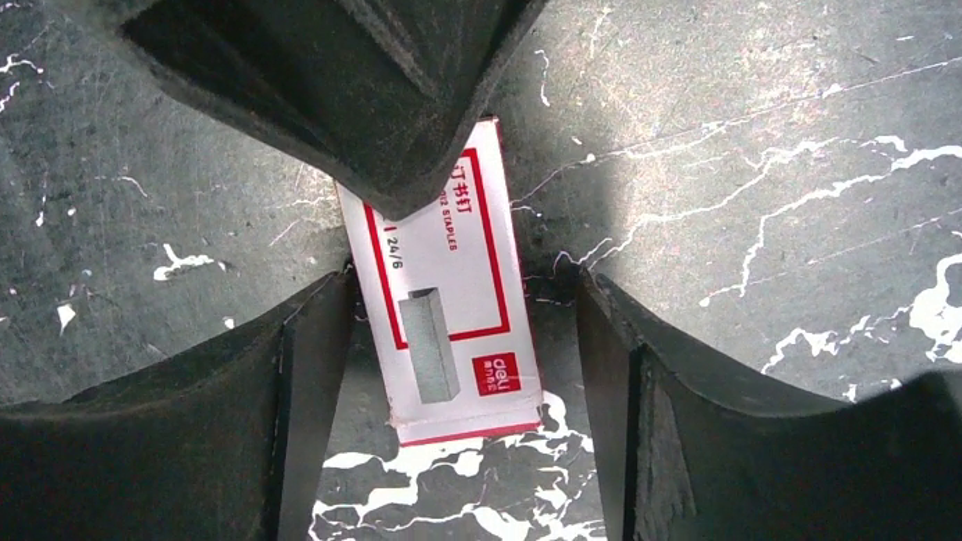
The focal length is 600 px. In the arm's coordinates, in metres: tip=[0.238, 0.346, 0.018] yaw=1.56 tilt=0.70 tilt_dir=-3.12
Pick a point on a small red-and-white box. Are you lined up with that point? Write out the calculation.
Small red-and-white box: pixel (436, 260)
Spot straight below the gripper: (460, 285)
Error right in the image ≈ -0.005 m
Error up in the image ≈ 0.008 m
Image right, in the arm's axes = (cos(yaw), sin(yaw)) = (cos(1.56), sin(1.56)) = (0.011, 1.000)
Image up, in the arm's axes = (-sin(yaw), cos(yaw)) = (-1.000, 0.011)
Move = error right × image right + error up × image up = -0.005 × (0.011, 1.000) + 0.008 × (-1.000, 0.011) = (-0.008, -0.005) m
Target = tip + move = (0.238, 0.346) + (-0.008, -0.005) = (0.230, 0.341) m
Length of the move = √((-0.008)² + (-0.005)²) = 0.009 m
Lined up (within 0.02 m)? 0.009 < 0.02, so yes
